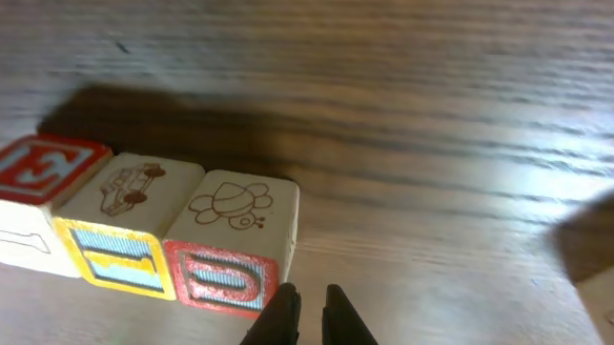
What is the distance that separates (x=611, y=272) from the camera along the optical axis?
0.10 meters

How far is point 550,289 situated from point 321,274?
0.08 meters

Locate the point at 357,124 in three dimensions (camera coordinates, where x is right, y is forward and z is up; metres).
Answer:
(0.014, 0.093, 0.013)

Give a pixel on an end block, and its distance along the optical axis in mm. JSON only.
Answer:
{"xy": [27, 187], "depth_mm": 94}

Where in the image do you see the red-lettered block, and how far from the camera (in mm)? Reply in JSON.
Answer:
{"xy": [232, 240], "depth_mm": 88}

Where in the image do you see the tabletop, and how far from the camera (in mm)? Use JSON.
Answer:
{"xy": [449, 145], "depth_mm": 92}

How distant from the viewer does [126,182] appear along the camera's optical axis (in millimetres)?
101

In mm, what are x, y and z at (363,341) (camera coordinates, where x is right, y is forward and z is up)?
(10, 62, -31)

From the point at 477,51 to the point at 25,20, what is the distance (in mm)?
116

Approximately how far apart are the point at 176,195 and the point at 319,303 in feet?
0.26

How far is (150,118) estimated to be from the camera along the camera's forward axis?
0.10 metres

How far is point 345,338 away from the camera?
0.208ft

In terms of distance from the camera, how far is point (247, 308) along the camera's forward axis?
3.84 inches

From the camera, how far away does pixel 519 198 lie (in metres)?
0.10

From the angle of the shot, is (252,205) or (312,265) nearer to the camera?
(252,205)

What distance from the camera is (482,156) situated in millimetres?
92

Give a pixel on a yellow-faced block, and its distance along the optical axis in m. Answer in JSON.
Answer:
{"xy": [127, 224], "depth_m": 0.089}

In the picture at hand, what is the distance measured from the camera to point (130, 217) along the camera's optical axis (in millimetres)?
91

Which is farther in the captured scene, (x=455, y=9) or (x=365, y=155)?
(x=365, y=155)

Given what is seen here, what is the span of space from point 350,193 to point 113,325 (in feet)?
0.56

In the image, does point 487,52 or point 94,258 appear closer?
point 487,52
